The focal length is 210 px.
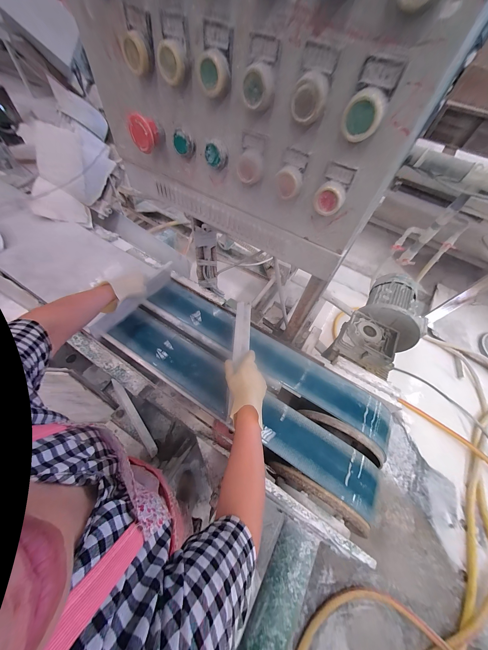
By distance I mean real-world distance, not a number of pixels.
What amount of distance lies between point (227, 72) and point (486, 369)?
7.636ft

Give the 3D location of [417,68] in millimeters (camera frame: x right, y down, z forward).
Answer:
(122, -180, 151)

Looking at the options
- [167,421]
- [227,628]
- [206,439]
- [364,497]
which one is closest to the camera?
[227,628]

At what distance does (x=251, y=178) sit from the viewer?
0.253m

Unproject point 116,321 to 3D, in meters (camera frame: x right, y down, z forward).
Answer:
(-0.386, -0.011, 0.653)

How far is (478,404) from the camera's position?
56.05 inches

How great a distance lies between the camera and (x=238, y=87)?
21.0 centimetres

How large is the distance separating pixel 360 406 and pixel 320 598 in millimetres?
963

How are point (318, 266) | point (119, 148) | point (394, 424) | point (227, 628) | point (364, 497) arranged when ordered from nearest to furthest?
point (227, 628), point (318, 266), point (119, 148), point (364, 497), point (394, 424)

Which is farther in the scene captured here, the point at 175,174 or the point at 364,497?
the point at 364,497

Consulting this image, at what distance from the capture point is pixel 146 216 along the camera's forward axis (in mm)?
2005

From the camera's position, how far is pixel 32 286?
0.694 metres

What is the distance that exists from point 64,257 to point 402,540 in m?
1.927

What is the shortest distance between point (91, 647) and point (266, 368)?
1.690ft

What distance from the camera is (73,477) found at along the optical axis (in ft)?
0.709

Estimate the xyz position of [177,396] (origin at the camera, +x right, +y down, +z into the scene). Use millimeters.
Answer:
(-215, 231, 694)

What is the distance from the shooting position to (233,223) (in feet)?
1.068

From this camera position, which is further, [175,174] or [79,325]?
[79,325]

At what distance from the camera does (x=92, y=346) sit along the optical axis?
0.610 meters

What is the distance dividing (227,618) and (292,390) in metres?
0.453

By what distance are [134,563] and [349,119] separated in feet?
1.353

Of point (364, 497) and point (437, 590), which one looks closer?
point (364, 497)

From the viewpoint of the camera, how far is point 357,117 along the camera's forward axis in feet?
0.561
